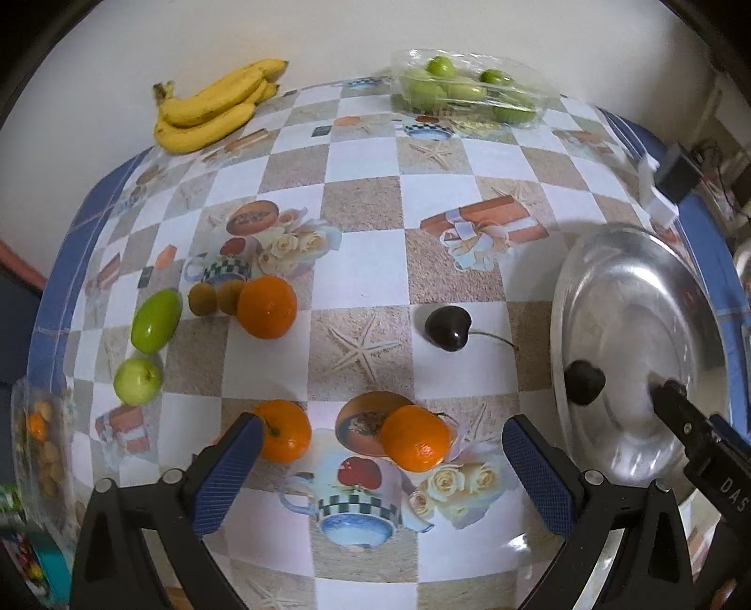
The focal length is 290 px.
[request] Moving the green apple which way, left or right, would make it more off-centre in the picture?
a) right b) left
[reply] b
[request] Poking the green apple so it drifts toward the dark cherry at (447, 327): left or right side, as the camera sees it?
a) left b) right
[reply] a
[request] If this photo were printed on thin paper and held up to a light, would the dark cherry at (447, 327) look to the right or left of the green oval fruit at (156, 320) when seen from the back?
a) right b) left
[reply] b
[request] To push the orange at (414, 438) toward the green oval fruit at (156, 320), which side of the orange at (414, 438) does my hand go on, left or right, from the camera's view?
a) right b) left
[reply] a
